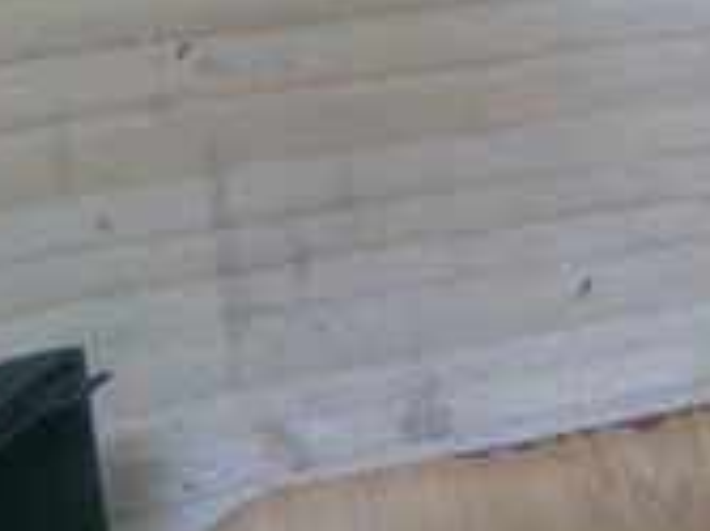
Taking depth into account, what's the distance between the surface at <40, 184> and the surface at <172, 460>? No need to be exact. 0.04 metres.
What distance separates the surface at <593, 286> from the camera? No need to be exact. 0.11 metres.
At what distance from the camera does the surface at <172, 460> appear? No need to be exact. 0.10 metres.
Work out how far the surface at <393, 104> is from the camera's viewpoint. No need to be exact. 0.13 metres.
